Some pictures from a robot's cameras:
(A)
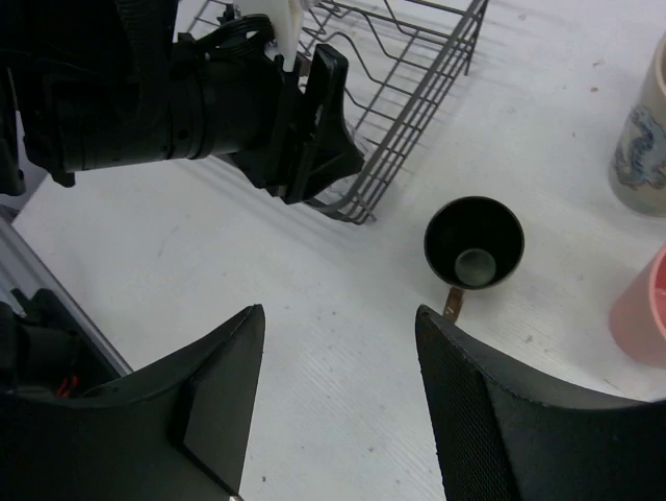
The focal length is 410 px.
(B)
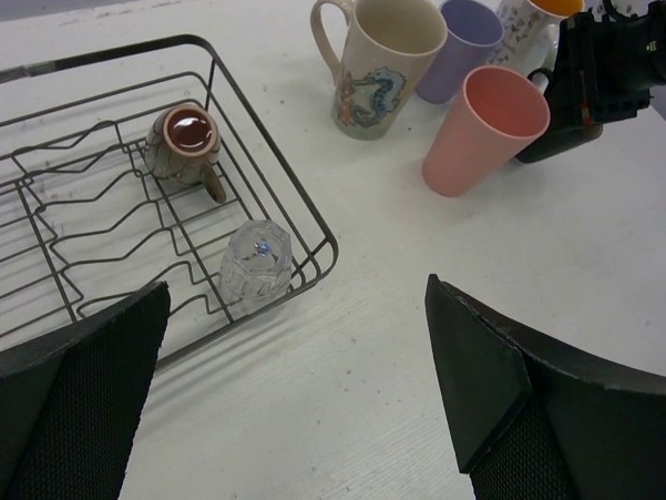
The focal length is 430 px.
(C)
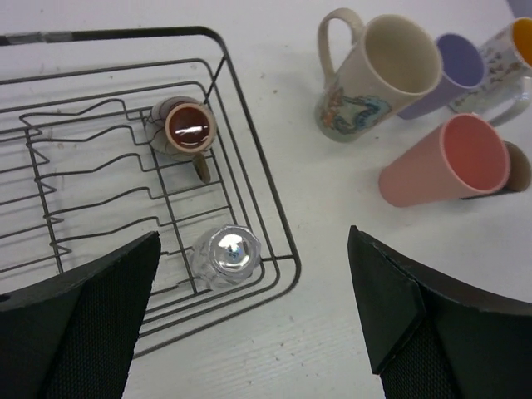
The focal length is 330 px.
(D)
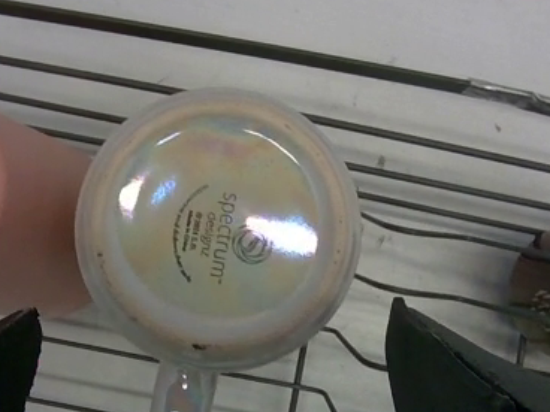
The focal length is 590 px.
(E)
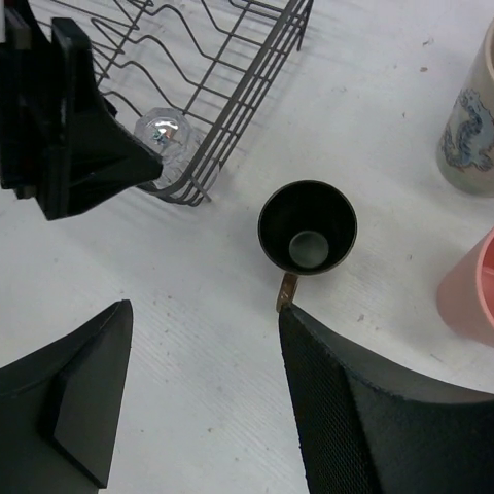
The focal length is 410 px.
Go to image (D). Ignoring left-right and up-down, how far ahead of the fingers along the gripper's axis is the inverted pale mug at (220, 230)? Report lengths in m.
0.039 m
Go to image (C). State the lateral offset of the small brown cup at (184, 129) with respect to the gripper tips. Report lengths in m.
left 0.065 m
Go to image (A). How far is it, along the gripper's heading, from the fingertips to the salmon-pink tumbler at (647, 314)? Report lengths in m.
0.030 m
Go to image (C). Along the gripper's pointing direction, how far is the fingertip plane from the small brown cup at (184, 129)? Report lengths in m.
0.151 m
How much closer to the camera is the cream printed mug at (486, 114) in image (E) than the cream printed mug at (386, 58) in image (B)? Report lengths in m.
0.155 m
